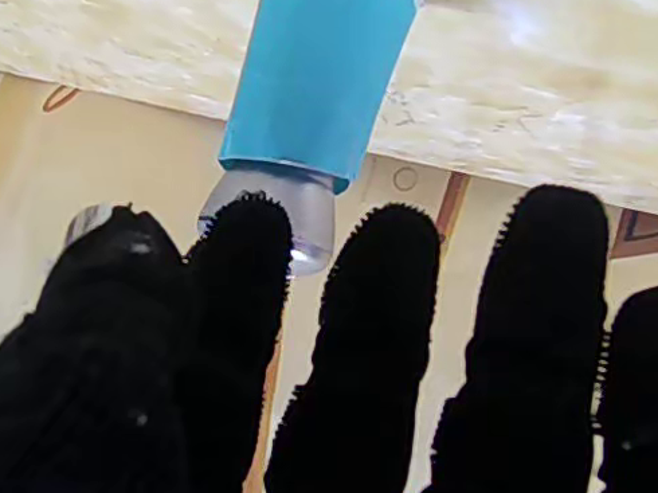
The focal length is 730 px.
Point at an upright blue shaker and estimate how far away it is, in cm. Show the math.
Pixel: (312, 75)
Endpoints: (242, 63), (378, 112)
Size in pixels = sqrt((378 - 242)**2 + (112 - 63)**2) = 145 px
Physical size ~ 3.8 cm
Distance = focal length * physical size / size in pixels = 730 * 3.8 / 145 = 19.1 cm
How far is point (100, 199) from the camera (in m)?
0.487
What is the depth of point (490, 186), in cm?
42.2
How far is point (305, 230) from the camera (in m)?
0.189
